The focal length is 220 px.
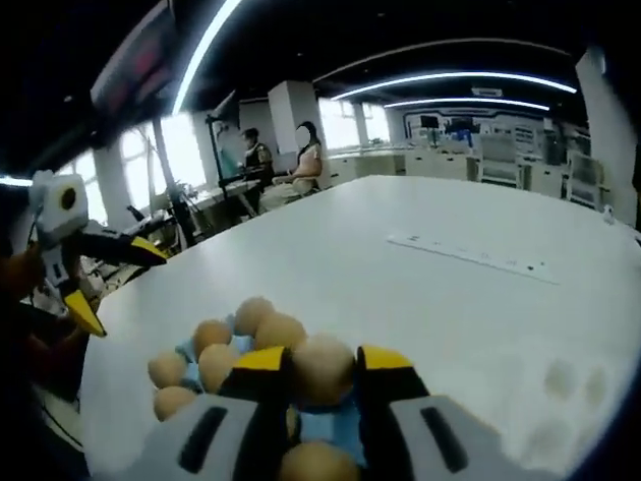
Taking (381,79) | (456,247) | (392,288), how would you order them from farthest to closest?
1. (381,79)
2. (456,247)
3. (392,288)

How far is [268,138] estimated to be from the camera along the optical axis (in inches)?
174.34

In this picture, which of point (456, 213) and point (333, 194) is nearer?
point (456, 213)

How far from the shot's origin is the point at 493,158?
148.7 cm

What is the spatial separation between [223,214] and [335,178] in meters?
1.998

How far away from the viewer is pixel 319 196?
0.738m

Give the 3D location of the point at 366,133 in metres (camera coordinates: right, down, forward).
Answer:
(1.304, -3.062, 5.453)

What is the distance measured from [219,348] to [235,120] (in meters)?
1.719

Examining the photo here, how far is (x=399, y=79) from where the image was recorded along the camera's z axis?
11.560ft

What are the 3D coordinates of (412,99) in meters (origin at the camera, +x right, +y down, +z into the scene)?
(2.656, -4.173, 4.809)

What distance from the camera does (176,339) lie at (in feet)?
0.683

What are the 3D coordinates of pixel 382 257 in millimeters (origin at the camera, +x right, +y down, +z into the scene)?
(90, 25, 303)

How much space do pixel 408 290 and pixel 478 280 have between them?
0.095 metres

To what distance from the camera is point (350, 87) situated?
4.356m

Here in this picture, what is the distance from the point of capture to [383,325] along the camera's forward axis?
0.615 feet

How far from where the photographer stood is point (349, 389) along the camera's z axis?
0.093 metres

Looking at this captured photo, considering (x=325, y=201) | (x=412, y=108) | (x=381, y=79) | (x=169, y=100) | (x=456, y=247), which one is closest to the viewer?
(x=456, y=247)

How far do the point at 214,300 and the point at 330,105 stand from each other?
5740 mm

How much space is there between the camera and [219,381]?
0.348 ft

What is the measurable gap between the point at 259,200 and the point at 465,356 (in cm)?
220.3

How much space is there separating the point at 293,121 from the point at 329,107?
67.63 inches

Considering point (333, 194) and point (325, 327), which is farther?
point (333, 194)

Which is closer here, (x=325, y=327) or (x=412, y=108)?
(x=325, y=327)
